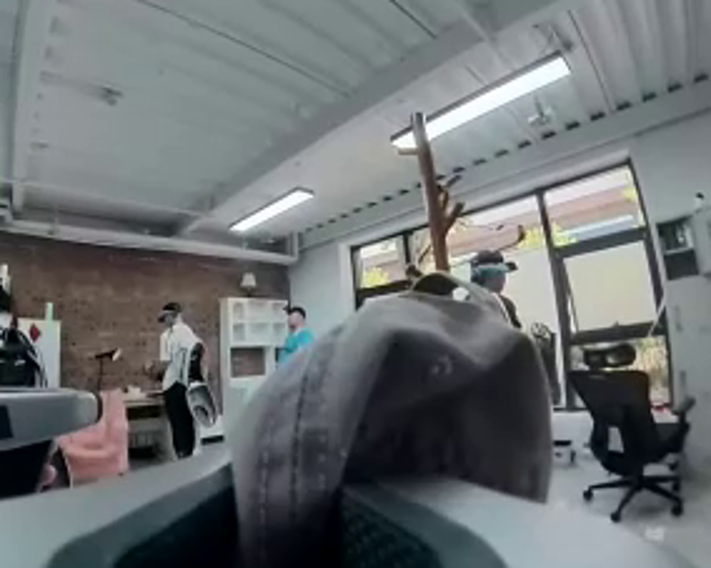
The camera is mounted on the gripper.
From the camera's viewpoint, the closer of pixel (101, 163) and pixel (224, 23) is pixel (224, 23).
When pixel (534, 251) and pixel (349, 296) are compared by distance to the camera, the closer is pixel (534, 251).
Between pixel (266, 193) and pixel (379, 228), the one lying at greater depth is pixel (379, 228).
The camera is separated from pixel (236, 268) by 5.01 metres.
A string stretched from pixel (349, 296) to pixel (534, 251) would measure 2.31 metres.
